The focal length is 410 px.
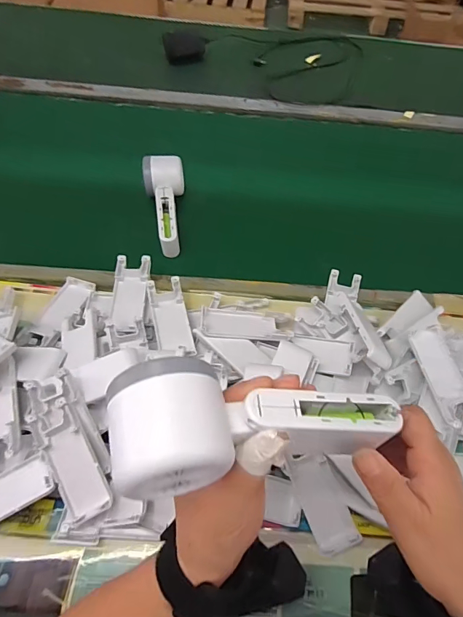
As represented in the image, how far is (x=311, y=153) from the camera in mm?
792

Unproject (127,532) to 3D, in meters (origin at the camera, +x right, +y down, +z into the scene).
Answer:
(-0.091, 0.201, 0.382)

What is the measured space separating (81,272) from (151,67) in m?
0.56

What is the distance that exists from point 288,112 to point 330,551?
72.1 cm

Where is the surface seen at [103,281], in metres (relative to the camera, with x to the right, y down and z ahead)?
(-0.161, -0.036, 0.543)

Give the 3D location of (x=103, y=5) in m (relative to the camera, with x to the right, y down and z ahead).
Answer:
(-0.479, -1.159, 1.595)

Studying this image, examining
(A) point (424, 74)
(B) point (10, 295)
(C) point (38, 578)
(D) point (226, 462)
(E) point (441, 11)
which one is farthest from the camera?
(E) point (441, 11)

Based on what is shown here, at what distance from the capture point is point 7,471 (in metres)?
0.41

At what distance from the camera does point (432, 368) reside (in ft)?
1.33

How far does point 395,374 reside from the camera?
40.3 cm

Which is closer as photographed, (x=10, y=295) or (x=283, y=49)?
(x=10, y=295)

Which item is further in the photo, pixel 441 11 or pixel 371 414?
pixel 441 11

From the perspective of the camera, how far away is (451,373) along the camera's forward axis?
40.7 centimetres

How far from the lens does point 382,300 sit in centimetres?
52.1

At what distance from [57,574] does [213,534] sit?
0.708 ft

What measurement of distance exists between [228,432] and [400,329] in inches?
12.32

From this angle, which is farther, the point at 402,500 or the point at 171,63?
the point at 171,63

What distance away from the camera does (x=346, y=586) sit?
0.35 m

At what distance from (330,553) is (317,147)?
27.22 inches

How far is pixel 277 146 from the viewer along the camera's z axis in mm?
789

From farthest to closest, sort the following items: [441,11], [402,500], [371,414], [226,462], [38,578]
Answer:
1. [441,11]
2. [38,578]
3. [371,414]
4. [402,500]
5. [226,462]

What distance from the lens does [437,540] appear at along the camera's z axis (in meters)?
0.23

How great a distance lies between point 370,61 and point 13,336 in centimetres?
90.9
